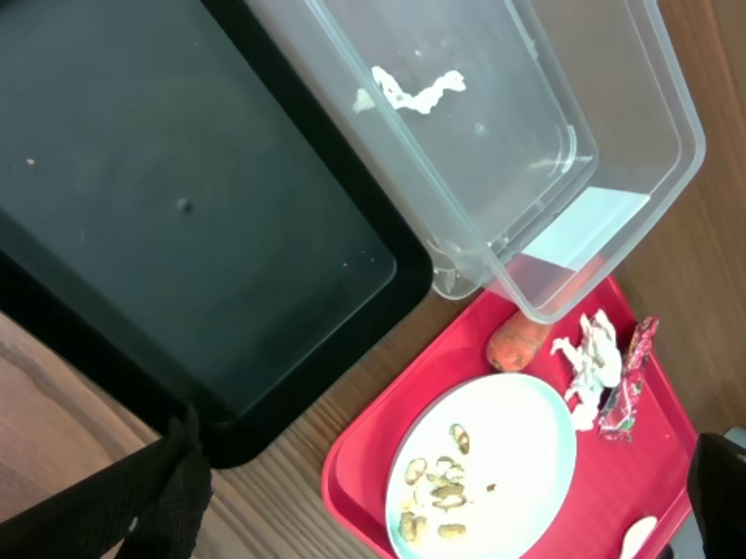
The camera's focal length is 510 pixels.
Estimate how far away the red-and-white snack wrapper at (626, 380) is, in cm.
51.9
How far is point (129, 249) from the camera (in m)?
0.284
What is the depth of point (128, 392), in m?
0.277
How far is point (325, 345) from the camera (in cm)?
34.7
